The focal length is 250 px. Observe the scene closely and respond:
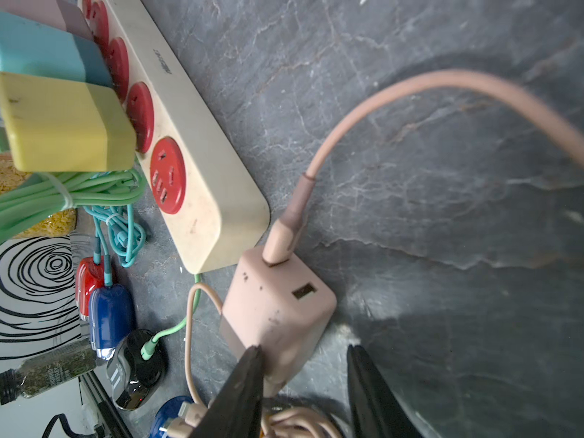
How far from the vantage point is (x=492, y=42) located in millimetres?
63

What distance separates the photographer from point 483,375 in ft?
0.233

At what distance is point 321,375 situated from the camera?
0.113 metres

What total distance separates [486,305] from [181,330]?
214mm

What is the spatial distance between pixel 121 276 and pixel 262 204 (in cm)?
27.2

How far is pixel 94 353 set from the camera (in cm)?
44.4

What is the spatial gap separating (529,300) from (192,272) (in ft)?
0.425

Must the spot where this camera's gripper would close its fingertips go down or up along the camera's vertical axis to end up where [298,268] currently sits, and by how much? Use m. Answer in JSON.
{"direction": "up", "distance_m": 0.031}

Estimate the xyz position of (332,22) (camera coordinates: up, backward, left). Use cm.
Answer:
(7.0, -9.3, -1.6)

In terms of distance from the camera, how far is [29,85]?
117mm

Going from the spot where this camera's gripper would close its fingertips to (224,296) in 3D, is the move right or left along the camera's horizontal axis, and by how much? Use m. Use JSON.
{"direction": "left", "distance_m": 0.049}

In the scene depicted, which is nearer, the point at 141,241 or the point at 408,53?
the point at 408,53

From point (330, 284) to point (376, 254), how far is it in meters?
0.026

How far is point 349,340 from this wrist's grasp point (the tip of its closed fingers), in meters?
0.020

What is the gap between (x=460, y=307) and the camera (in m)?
0.074

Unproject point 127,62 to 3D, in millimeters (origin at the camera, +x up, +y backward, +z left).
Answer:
(88, -153, 99)

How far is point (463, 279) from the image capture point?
0.072 metres

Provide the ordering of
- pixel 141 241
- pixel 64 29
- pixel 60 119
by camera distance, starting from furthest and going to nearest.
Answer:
pixel 141 241
pixel 64 29
pixel 60 119

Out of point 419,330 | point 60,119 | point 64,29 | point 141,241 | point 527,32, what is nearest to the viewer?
point 527,32

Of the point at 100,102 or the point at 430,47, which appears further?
the point at 100,102

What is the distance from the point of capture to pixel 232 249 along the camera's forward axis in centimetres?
12.2

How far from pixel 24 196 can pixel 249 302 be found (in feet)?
0.387

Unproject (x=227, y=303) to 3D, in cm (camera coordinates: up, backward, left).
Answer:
(-3.4, -10.8, 2.7)

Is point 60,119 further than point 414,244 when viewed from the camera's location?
Yes

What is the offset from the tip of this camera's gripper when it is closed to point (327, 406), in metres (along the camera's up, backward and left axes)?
(-0.030, -0.017, -0.011)

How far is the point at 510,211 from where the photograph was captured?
63 millimetres

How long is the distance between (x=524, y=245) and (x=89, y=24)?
28.1 cm
